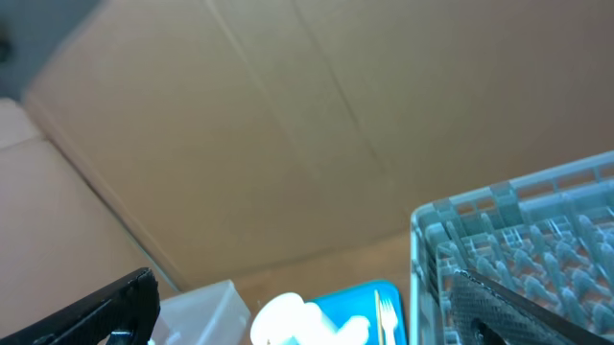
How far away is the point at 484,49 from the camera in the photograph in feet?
1.677

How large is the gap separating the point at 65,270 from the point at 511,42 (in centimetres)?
118.3

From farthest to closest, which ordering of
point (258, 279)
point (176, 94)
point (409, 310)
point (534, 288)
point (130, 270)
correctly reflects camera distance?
point (130, 270) > point (258, 279) > point (176, 94) > point (409, 310) > point (534, 288)

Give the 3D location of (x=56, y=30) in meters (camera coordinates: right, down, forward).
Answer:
(-0.588, -0.335, 0.732)

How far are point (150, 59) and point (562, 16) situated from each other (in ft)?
2.525

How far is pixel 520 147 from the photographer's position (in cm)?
56.3

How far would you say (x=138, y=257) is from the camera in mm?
1042

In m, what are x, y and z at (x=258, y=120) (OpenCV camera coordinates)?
(-0.099, -0.111, 0.682)

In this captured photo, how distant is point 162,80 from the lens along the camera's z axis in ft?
2.316

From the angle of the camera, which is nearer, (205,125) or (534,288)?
(534,288)

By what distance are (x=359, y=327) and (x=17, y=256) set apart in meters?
0.909

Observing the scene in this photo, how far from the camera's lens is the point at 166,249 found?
0.984 metres

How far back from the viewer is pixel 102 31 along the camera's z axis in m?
0.695

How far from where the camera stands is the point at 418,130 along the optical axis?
23.58 inches

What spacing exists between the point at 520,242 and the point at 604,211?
0.121 meters

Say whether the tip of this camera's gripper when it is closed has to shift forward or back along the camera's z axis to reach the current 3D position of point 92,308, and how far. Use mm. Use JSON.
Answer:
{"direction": "back", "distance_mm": 27}

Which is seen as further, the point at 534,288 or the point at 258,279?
the point at 258,279

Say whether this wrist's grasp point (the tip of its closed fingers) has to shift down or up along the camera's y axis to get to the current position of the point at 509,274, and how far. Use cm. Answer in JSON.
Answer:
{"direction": "down", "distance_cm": 11.7}

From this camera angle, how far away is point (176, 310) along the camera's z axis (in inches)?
31.76

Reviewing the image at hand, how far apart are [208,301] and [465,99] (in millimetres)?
712

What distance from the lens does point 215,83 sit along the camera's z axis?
672mm

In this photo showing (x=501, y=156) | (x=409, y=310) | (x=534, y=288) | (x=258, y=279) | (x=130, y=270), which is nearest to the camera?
(x=534, y=288)

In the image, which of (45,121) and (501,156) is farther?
(45,121)

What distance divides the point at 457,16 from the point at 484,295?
0.548 metres

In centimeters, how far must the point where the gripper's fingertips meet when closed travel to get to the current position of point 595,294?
47.8

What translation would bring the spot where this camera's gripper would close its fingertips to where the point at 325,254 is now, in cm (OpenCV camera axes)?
(5.6, 18.0, 70.9)

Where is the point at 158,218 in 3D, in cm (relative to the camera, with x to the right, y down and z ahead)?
(-43.5, 14.3, 92.9)
